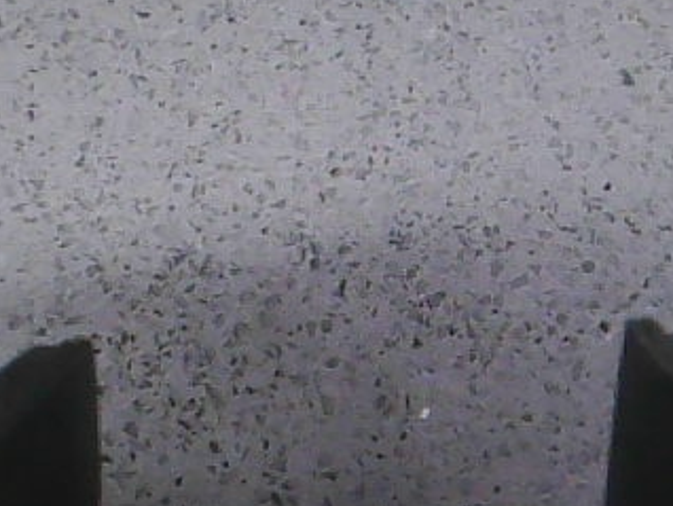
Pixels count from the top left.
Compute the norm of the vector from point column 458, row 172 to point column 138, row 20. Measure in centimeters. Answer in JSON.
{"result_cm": 8.3}
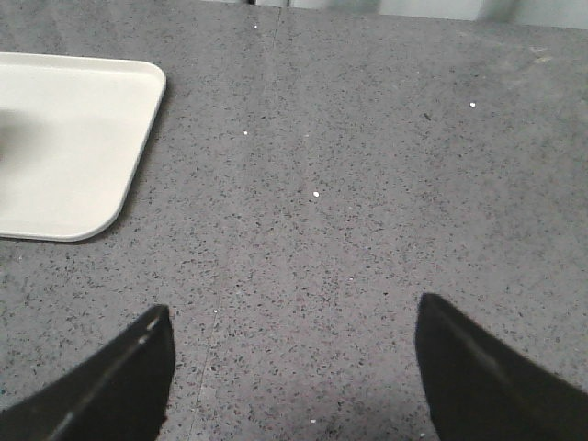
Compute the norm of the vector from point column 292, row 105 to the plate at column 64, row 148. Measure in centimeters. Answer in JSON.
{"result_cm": 21.6}
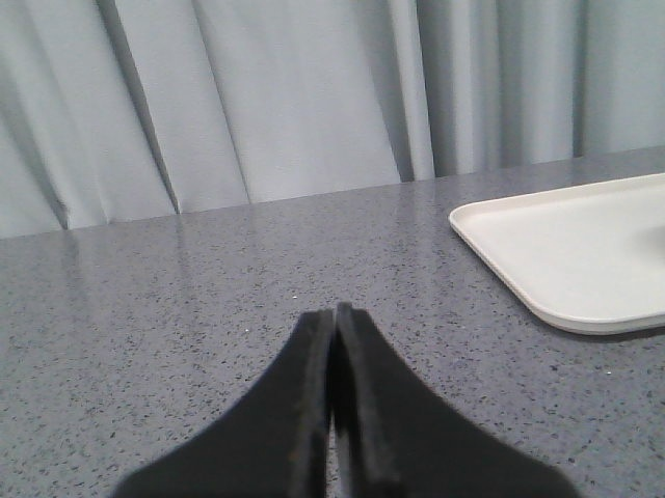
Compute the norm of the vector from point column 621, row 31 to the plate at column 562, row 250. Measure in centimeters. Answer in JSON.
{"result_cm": 36.0}
